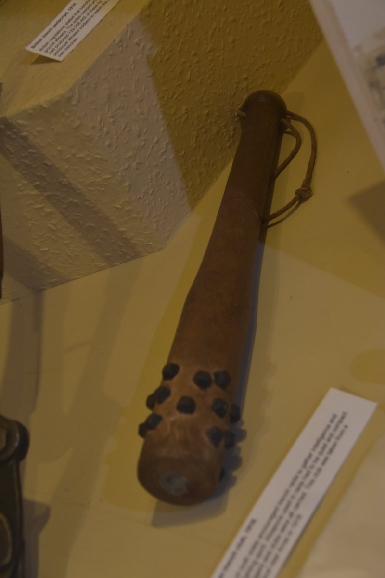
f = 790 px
From where the picture was taken, the wooden trench club at (215, 321) is about 0.632 m away.
The Euclidean distance from the surface at (366, 49) to the wooden trench club at (215, 321) measures 0.236 m.
The range from the camera to the surface at (366, 49) is 0.586 m.
When the surface at (347, 396) and the surface at (20, 4) are compared by distance to the camera, the closer is the surface at (347, 396).
The image puts the surface at (151, 301) at a depth of 0.772 m.
